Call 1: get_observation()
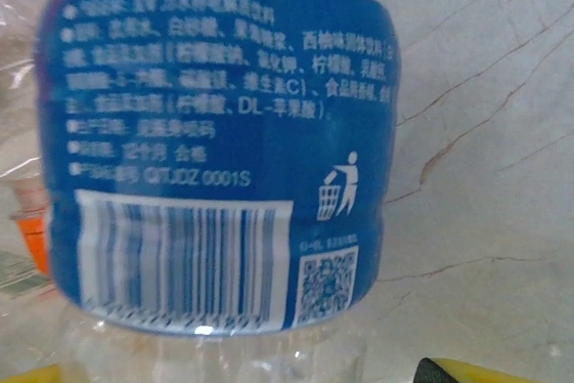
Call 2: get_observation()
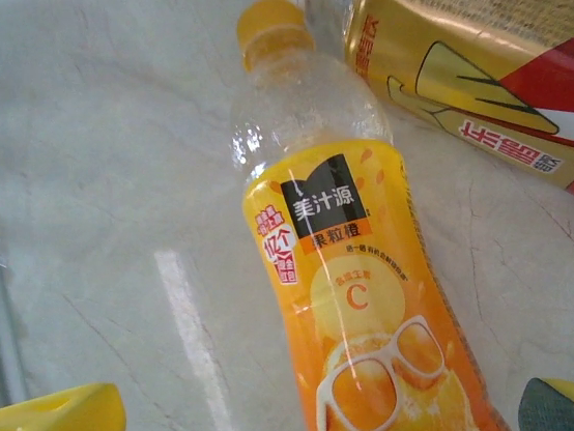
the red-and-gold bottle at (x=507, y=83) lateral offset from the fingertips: Right: 0.06 metres
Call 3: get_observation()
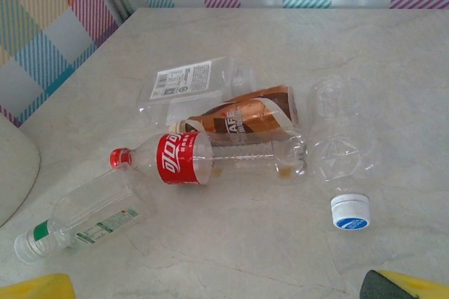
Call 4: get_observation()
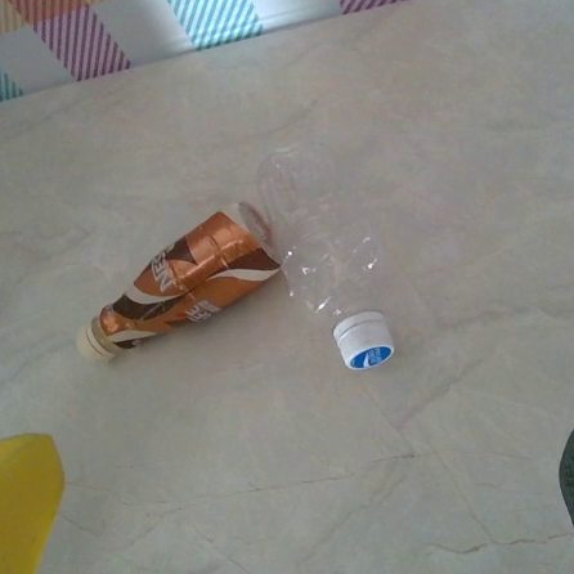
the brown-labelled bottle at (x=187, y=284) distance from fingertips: 0.26 metres
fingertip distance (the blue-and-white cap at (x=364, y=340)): 0.19 metres
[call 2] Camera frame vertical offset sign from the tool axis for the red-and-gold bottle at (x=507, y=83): Up
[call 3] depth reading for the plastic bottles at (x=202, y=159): 0.32 metres
